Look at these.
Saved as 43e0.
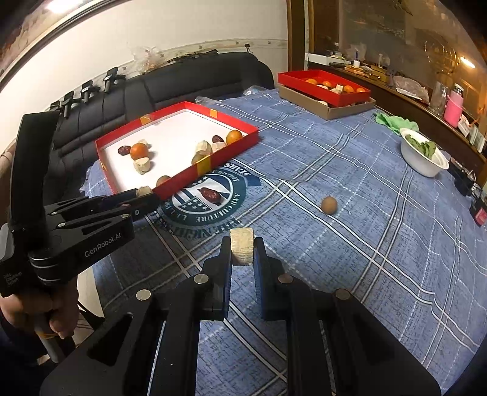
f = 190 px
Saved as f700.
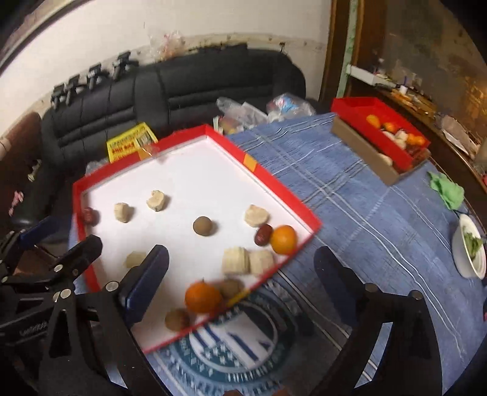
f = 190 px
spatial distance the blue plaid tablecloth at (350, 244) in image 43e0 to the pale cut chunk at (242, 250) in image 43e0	15 centimetres
